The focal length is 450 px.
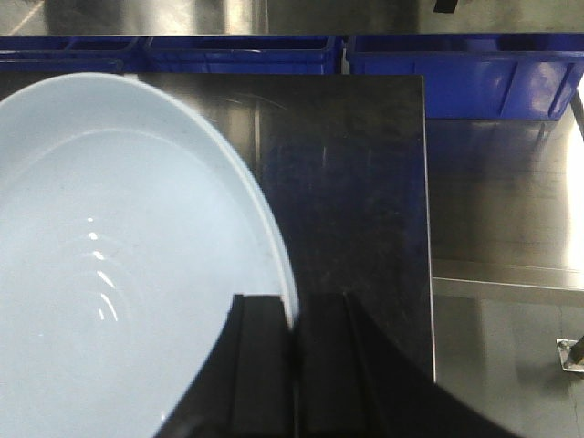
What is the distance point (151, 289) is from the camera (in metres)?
0.152

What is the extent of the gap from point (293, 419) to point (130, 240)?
0.100m

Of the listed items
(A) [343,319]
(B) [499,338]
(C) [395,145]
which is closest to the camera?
(A) [343,319]

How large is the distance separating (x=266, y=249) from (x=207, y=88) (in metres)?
0.367

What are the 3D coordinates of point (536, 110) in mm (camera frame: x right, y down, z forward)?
(491, -174, 904)

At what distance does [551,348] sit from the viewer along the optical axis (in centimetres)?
110.4

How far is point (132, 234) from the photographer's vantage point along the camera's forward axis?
0.513ft

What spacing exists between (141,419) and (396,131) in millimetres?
328

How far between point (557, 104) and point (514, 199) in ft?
0.753

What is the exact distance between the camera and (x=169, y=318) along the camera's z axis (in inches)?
5.87

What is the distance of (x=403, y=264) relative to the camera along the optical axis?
314 millimetres

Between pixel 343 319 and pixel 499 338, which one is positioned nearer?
pixel 343 319

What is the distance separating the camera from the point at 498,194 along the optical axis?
0.837 meters

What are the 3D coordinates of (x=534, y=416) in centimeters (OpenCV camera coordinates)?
(55.0, 48.9, 101.2)

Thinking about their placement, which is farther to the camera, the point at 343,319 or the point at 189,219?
the point at 189,219

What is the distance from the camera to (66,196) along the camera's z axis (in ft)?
0.543

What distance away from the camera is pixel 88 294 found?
15.8cm

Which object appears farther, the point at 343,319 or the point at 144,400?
the point at 144,400

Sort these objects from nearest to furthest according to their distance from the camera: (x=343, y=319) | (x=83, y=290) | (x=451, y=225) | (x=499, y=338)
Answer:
(x=343, y=319)
(x=83, y=290)
(x=451, y=225)
(x=499, y=338)

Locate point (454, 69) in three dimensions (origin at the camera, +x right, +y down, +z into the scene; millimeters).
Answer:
(314, -243, 860)

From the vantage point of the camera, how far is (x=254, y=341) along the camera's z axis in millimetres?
93

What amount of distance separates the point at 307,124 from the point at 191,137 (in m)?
0.289

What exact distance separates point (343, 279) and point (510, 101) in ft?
2.453
